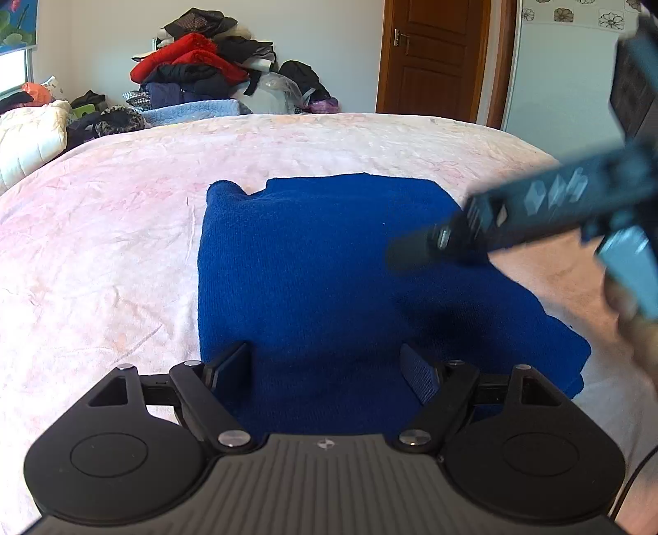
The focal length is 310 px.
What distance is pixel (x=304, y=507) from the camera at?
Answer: 0.040 meters
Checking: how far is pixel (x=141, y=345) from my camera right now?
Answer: 0.162 meters
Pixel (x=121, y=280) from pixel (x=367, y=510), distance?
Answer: 0.236 meters
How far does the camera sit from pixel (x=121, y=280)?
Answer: 0.203 meters
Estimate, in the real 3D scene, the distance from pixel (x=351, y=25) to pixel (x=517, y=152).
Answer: 1.933 meters
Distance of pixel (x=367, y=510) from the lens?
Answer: 0.040 meters
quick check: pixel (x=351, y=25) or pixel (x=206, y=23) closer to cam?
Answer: pixel (x=206, y=23)
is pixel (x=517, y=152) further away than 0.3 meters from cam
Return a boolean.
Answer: true
